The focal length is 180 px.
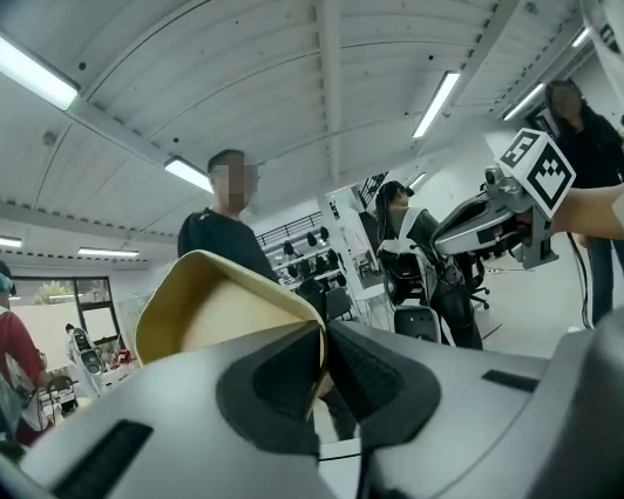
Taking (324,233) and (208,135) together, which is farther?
(324,233)

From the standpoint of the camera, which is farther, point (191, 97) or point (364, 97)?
point (364, 97)

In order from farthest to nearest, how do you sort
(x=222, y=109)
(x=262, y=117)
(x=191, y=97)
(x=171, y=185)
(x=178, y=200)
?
(x=178, y=200) → (x=171, y=185) → (x=262, y=117) → (x=222, y=109) → (x=191, y=97)

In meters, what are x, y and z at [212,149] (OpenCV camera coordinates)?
(-1.214, -1.183, 1.792)

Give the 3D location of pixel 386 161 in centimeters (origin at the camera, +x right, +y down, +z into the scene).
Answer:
(165.1, -195.0, 344.0)

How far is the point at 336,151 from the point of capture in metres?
2.439

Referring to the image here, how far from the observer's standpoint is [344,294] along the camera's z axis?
8.979ft

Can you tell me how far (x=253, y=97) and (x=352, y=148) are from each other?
1.932 meters

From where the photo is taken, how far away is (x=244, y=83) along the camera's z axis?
1145 mm

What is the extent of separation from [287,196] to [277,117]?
2150 mm

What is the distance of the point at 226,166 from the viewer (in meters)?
0.602

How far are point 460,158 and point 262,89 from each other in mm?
4639

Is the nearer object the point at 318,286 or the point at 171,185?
the point at 318,286

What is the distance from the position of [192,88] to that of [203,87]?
3.65 inches

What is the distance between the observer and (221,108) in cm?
131.2

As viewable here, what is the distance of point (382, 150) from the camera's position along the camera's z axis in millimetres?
3083

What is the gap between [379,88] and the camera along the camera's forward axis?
1.551m

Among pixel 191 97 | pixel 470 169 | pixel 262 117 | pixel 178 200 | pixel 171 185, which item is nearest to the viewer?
pixel 191 97

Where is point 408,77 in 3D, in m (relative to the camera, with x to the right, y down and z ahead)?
(1.178, -2.087, 1.410)

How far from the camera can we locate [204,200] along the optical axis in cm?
281.7

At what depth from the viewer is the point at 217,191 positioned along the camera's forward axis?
642 millimetres

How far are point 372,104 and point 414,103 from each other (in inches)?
30.85

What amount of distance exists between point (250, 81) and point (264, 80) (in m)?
0.130
